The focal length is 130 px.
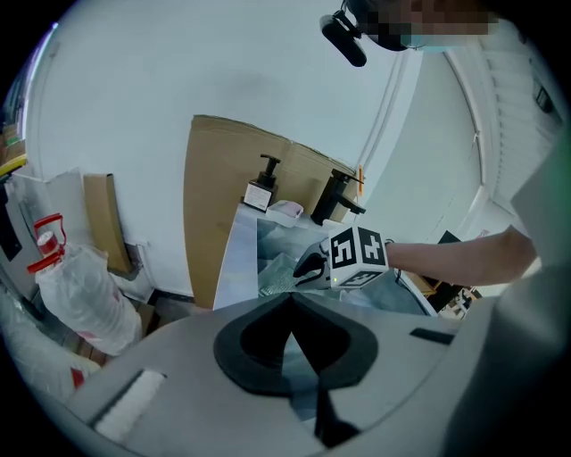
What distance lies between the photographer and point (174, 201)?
393 millimetres

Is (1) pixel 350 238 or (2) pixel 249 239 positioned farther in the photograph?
(2) pixel 249 239

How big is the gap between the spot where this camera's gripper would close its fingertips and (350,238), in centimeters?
10.8

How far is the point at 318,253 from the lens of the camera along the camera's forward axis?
0.879 ft

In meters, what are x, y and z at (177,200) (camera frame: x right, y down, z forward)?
(-0.388, -0.094, 0.394)

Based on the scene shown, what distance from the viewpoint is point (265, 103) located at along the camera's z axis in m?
0.305

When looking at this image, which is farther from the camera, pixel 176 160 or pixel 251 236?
pixel 176 160

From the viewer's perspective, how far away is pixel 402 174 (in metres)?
0.591

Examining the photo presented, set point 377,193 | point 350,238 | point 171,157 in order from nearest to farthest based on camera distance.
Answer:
1. point 350,238
2. point 171,157
3. point 377,193

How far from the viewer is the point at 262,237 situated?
1.140 feet

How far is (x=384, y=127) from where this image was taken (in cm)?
37.5

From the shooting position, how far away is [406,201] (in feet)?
2.140

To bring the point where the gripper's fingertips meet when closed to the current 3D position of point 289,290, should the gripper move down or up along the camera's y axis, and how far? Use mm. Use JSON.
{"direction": "down", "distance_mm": 103}

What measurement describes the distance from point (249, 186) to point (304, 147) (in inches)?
8.56

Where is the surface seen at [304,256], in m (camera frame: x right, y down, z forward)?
(0.040, 0.068, 0.301)

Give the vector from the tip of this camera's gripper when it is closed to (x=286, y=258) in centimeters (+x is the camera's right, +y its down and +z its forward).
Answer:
(-0.8, 3.8, 27.3)

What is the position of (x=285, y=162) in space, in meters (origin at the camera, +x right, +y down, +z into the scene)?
(-0.006, -0.198, 0.394)

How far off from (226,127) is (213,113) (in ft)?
0.193

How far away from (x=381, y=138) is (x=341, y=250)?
1.663 ft

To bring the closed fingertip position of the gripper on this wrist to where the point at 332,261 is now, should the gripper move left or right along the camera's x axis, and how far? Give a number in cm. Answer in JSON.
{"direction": "right", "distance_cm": 6.1}

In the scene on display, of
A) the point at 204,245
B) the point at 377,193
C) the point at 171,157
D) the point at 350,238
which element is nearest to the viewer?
the point at 350,238

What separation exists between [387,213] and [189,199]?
0.962 m

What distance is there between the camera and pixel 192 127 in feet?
0.947

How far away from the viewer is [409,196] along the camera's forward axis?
0.646 meters

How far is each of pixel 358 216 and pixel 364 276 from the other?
477 mm

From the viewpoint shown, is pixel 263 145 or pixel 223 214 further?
pixel 223 214

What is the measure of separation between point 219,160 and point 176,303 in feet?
3.059
